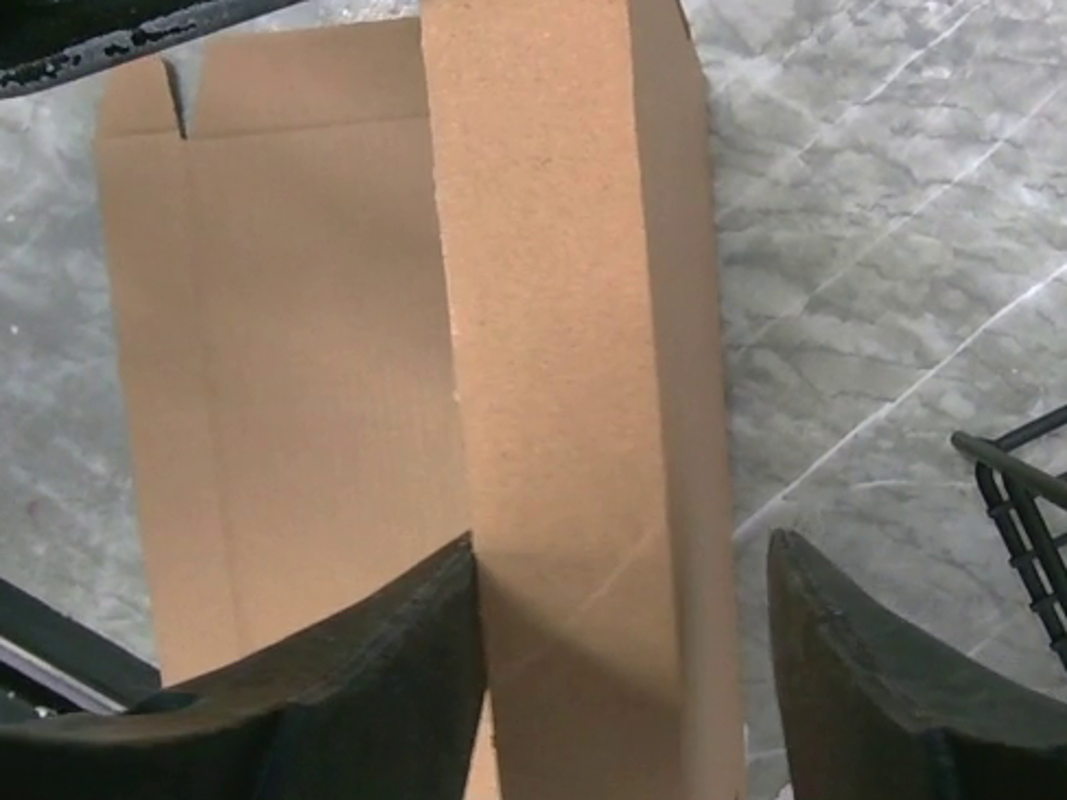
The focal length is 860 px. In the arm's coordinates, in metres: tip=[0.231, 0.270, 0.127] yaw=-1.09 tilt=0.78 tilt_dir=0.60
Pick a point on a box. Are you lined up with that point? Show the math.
Box: at (274, 241)
Where the gripper would land if lowered vertically: (630, 550)
Gap right in the picture ≈ -0.130 m
Gap up in the picture ≈ 0.069 m
Picture right, in the arm's axes = (cos(yaw), sin(yaw)) = (cos(-1.09), sin(-1.09)) = (0.462, -0.887)
Picture up, in the arm's axes = (-sin(yaw), cos(yaw)) = (0.887, 0.462)
Move = gap right * picture right + gap up * picture up = -0.130 * (0.462, -0.887) + 0.069 * (0.887, 0.462) = (0.001, 0.147) m
Goal = tip + move = (0.231, 0.270) + (0.001, 0.147) = (0.232, 0.417) m
Length of the move = sqrt(0.001^2 + 0.147^2) = 0.147 m
Lined up (within 0.02 m)? 0.147 >= 0.02, so no
